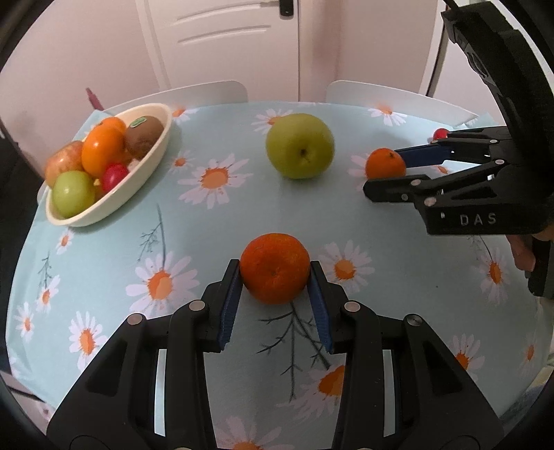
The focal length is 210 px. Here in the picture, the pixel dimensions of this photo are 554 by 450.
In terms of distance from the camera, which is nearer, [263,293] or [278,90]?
[263,293]

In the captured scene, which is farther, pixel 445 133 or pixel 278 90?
pixel 278 90

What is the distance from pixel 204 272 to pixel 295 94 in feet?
3.793

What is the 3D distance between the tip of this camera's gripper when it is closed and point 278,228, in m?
0.032

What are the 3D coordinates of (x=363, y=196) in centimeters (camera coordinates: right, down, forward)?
(7.2, -1.2, 16.5)

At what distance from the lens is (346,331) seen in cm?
6.6

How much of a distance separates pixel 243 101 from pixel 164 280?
0.234 meters

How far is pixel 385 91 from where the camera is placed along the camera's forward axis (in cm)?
21.9

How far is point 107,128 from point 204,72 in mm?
1049

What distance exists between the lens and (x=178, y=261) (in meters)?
0.140

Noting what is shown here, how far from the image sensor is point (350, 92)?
23.0 centimetres

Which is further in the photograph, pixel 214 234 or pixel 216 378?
pixel 214 234

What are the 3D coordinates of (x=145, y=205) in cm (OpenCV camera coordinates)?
(-12.1, -0.6, 17.2)

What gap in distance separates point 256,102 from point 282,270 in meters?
0.235

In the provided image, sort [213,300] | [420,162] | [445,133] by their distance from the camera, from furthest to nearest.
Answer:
[445,133] > [420,162] > [213,300]

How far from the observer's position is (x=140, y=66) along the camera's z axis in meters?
0.753

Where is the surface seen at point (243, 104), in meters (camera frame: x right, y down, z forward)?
(-0.043, -0.142, 0.254)

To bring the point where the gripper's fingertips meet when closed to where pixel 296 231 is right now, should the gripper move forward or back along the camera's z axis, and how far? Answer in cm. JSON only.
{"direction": "forward", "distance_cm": 2.0}

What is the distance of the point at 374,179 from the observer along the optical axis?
0.472 ft

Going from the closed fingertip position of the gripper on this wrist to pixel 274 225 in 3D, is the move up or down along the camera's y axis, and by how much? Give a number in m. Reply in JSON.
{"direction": "up", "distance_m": 0.025}

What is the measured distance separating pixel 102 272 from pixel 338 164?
0.234m

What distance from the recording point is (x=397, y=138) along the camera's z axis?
21.0cm

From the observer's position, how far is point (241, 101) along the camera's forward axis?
0.834 ft

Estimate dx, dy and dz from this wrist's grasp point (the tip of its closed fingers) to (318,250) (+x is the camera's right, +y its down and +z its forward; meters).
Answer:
(0.029, -0.009, 0.011)

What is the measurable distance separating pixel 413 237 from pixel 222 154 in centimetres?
18.8

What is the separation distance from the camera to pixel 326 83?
0.973 metres

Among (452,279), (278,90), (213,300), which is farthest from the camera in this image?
(278,90)
